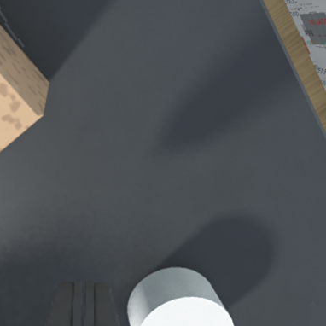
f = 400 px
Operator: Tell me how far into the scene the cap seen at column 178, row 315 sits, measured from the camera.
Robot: ~14.4 cm
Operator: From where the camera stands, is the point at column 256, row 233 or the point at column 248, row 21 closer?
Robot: the point at column 248, row 21
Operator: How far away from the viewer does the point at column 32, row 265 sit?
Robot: ~14.5 cm
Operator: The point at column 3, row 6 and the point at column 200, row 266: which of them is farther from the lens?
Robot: the point at column 200, row 266
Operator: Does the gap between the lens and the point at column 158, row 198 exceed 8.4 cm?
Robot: yes
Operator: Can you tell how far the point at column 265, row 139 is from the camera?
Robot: ~15.1 cm
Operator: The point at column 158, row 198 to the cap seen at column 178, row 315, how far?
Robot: ~4.0 cm
